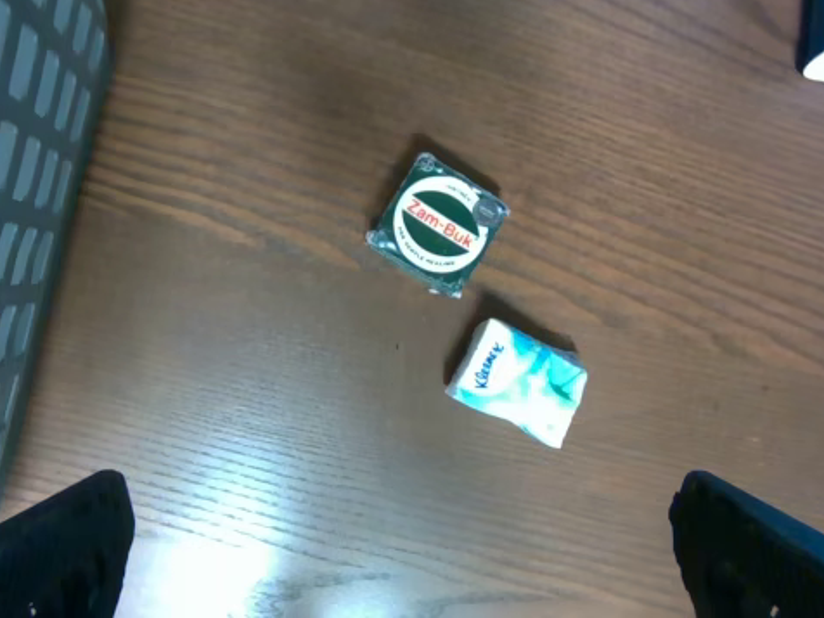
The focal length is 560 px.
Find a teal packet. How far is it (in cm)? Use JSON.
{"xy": [433, 234], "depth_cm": 32.4}
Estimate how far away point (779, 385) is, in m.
0.38
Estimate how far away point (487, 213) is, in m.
0.33
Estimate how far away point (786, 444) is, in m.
0.38
